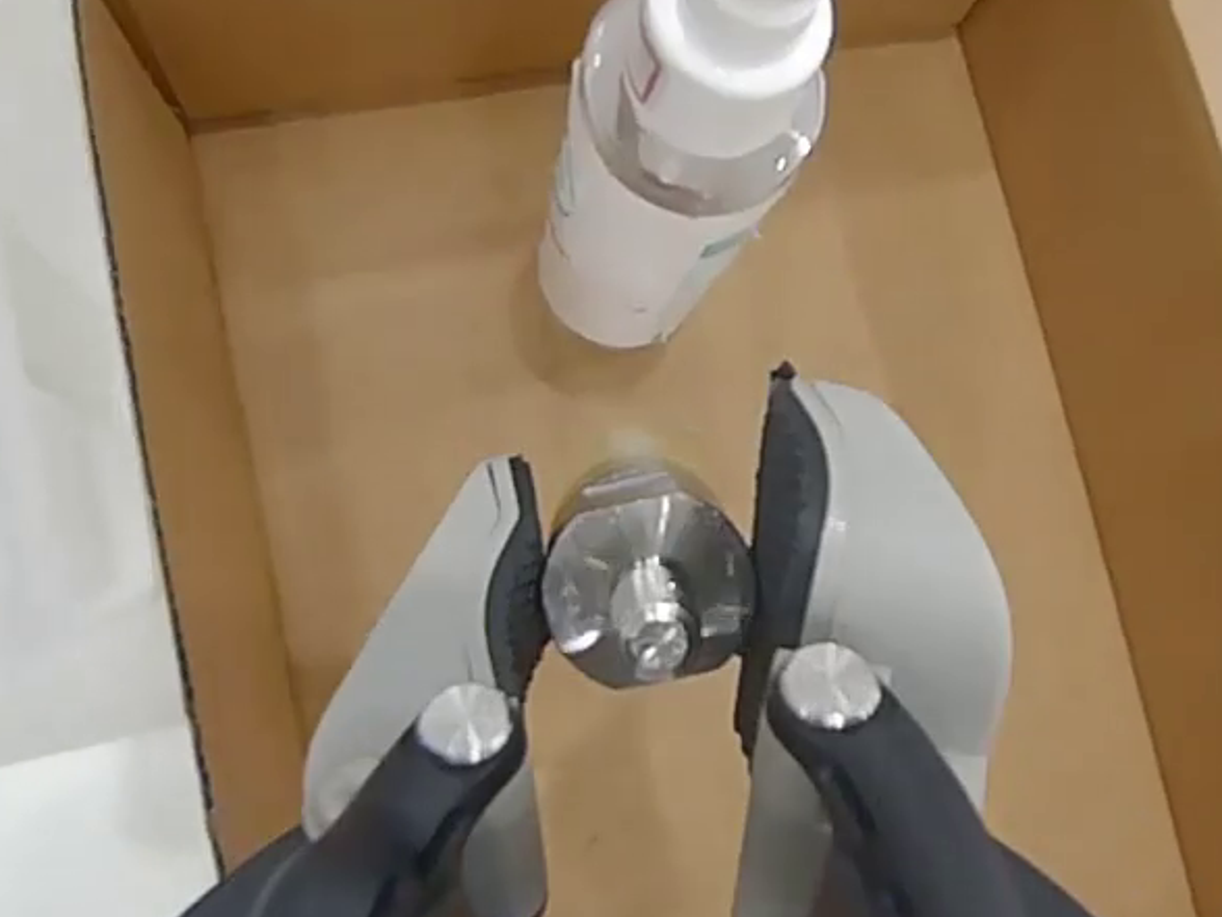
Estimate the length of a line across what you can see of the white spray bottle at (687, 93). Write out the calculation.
Physical span ≈ 4.0 cm
Endpoints: (571, 71), (824, 119)
Span in the image = √((824 − 571)² + (119 − 71)²) = 258 px
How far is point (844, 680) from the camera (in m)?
0.090
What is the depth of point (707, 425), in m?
0.243
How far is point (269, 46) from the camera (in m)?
0.208
